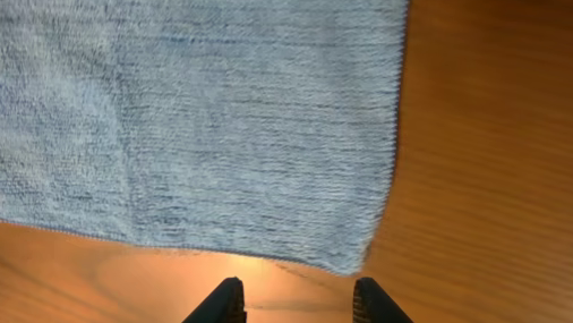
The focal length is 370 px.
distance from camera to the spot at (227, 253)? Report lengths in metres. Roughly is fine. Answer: 0.23 m
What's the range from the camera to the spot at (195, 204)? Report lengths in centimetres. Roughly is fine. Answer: 22 cm
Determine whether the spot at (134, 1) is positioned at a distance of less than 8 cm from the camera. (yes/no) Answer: No
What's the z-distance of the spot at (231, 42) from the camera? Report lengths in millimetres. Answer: 183 mm
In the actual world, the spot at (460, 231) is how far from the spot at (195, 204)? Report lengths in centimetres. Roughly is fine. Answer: 15 cm
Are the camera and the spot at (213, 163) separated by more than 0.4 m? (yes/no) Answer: No
